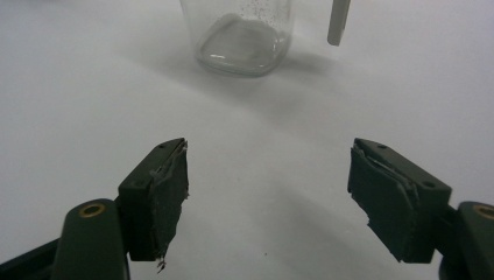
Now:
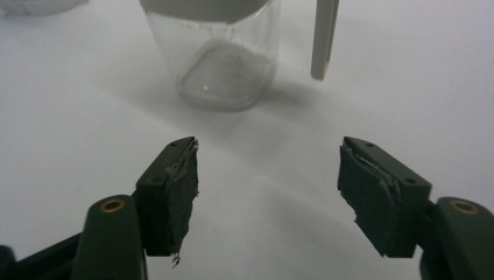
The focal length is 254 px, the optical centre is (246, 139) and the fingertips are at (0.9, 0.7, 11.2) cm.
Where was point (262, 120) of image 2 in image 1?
[277, 88]
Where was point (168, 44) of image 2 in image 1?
[191, 15]
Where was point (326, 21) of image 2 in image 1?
out of view
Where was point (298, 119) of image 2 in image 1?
[313, 88]
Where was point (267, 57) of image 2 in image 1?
[283, 31]
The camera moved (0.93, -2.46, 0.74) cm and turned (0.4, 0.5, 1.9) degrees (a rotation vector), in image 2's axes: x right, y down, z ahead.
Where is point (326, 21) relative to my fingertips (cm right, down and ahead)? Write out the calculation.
Match in image 1: out of view, so can't triangulate
Estimated depth ≈ 14.6 cm
Right of the camera = (x - centre x) * depth / focal length = (326 - 246) * 14.6 / 254 = 4.6 cm
Down from the camera = (y - centre y) * depth / focal length = (21 - 139) * 14.6 / 254 = -6.8 cm
Offset = (right, down, depth) - fingertips = (4.6, -6.8, 14.6) - (0.9, 0.7, 11.2) = (3.7, -7.5, 3.4) cm
Between the fingers? no
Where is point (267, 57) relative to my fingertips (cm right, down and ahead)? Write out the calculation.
Match in image 1: (283, 31)
Lens distortion: small
With the camera's turn undone = (283, 31) rotated by (-0.4, -0.5, -1.9) degrees = (277, 32)
Shift in y = 32 - 57 = -25 px
Pixels from centre = 32 - 139 = -107 px
Depth = (focal length * move down - pixels from centre * move ahead) / shift = (254 * (-2.46) - (-107) * 0.74) / (-25) = (-624.84 - (-79.18)) / (-25) = -545.66 / (-25) = 21.8 cm
Right of the camera = (x - centre x) * depth / focal length = (267 - 246) * 21.8 / 254 = 1.8 cm
Down from the camera = (y - centre y) * depth / focal length = (57 - 139) * 21.8 / 254 = -7.0 cm
Offset = (right, down, depth) - fingertips = (1.8, -7.0, 21.8) - (0.9, 0.7, 11.2) = (0.9, -7.7, 10.6) cm
Between the fingers? no
